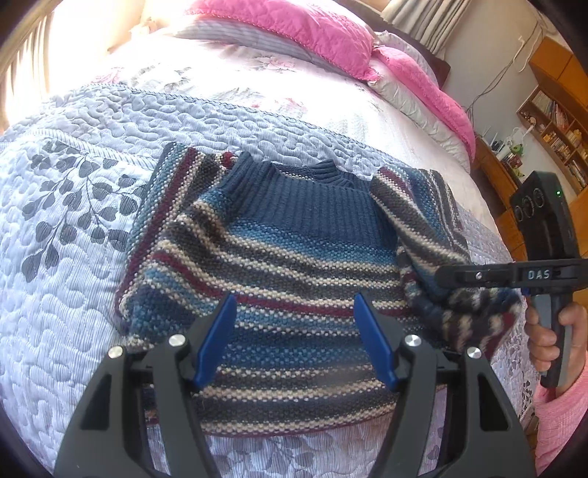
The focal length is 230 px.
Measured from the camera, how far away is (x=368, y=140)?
40.6 cm

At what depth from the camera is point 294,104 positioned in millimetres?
352

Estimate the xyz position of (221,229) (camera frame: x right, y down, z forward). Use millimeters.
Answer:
(-62, -11, 185)

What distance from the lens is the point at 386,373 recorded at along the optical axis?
0.222ft

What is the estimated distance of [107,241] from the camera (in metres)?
0.149

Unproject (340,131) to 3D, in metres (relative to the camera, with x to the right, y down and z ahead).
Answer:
(0.083, -0.201, 0.373)

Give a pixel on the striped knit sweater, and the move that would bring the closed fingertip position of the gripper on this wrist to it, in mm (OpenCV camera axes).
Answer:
(287, 279), offset (-6, -4, 59)

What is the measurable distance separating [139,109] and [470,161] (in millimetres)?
1314

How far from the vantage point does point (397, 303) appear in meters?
0.203

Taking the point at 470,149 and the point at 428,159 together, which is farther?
the point at 470,149

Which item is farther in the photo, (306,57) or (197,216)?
(306,57)

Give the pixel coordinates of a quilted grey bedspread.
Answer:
(74,257)

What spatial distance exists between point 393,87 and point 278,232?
77.3 centimetres

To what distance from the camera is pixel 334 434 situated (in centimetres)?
12.9

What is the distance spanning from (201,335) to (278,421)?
10.2cm

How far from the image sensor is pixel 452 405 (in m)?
0.052

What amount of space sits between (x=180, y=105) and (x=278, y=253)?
0.278 metres

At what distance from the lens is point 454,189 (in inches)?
22.24
